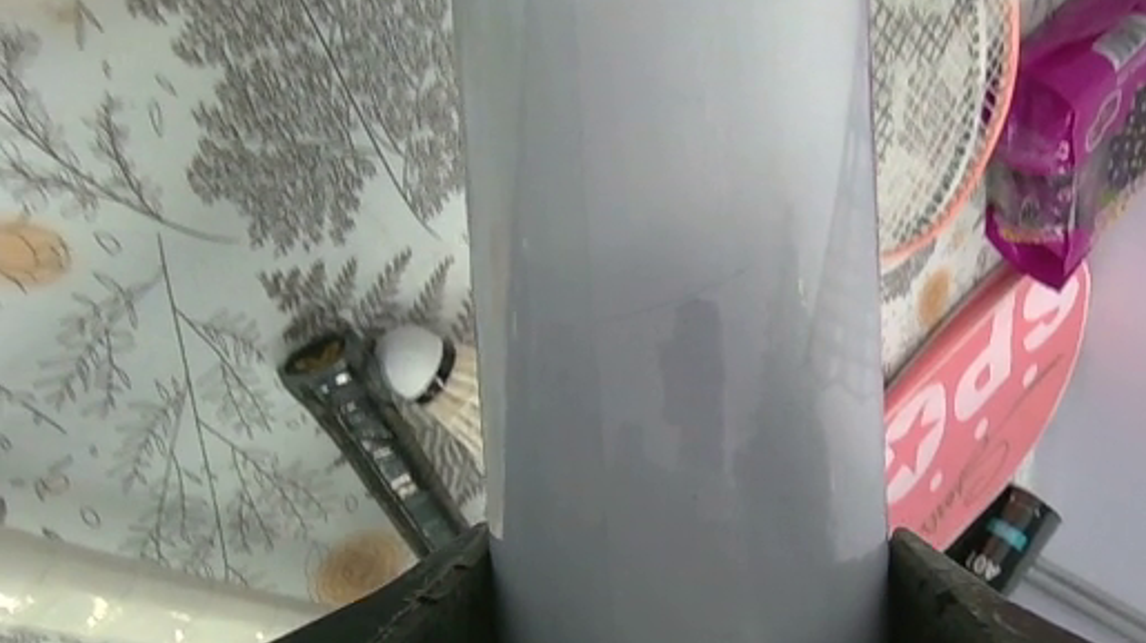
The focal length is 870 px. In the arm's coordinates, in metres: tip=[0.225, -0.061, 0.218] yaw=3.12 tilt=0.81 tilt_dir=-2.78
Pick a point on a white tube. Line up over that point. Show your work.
White tube: at (664, 47)
Where the gripper would land: (236, 224)
Error right in the image ≈ -0.004 m
Error up in the image ≈ 0.079 m
Image right, in the arm's axes = (cos(yaw), sin(yaw)) = (cos(3.12), sin(3.12)) = (-1.000, 0.022)
Image up, in the arm's axes = (-sin(yaw), cos(yaw)) = (-0.022, -1.000)
Move = error right × image right + error up × image up = -0.004 × (-1.000, 0.022) + 0.079 × (-0.022, -1.000) = (0.002, -0.079) m
Target = tip + move = (0.225, -0.061) + (0.002, -0.079) = (0.227, -0.140) m
Distance to move = √(0.002² + (-0.079)²) = 0.079 m
Lined up before moving (within 0.02 m)? 0.079 ≥ 0.02, so no
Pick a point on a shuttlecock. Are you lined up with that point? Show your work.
Shuttlecock: at (426, 370)
Where the gripper would land: (236, 224)
Error right in the image ≈ 0.042 m
Error up in the image ≈ -0.060 m
Image right, in the arm's axes = (cos(yaw), sin(yaw)) = (cos(3.12), sin(3.12)) = (-1.000, 0.022)
Image up, in the arm's axes = (-sin(yaw), cos(yaw)) = (-0.022, -1.000)
Move = error right × image right + error up × image up = 0.042 × (-1.000, 0.022) + (-0.060) × (-0.022, -1.000) = (-0.041, 0.061) m
Target = tip + move = (0.225, -0.061) + (-0.041, 0.061) = (0.184, 0.000) m
Distance to move = √((-0.041)² + 0.061²) = 0.073 m
Lined up (within 0.02 m)? 0.073 ≥ 0.02, so no
